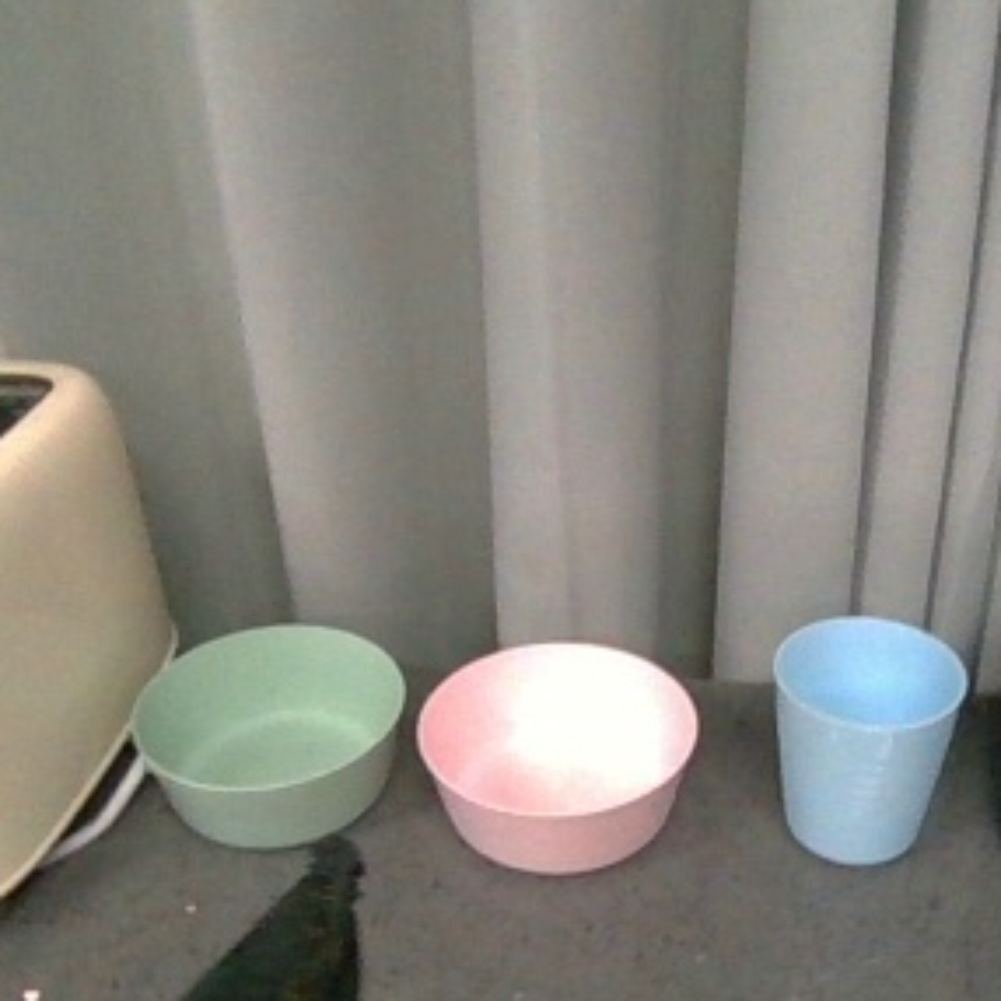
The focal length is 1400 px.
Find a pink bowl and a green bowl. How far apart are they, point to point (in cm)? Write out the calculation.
Pink bowl: pixel (558, 747), depth ≈ 62.0 cm
Green bowl: pixel (264, 729), depth ≈ 64.0 cm
Gap in the image plane ≈ 13.5 cm
Depth gap = 64.0 - 62.0 = 2.0 cm
Straight-line distance = sqrt(gap in the image plane^2 + depth gap^2) = sqrt(13.5^2 + 2.0^2) = 13.6 cm
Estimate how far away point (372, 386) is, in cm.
62.5
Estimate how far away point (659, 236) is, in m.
0.572
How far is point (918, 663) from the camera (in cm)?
56.9
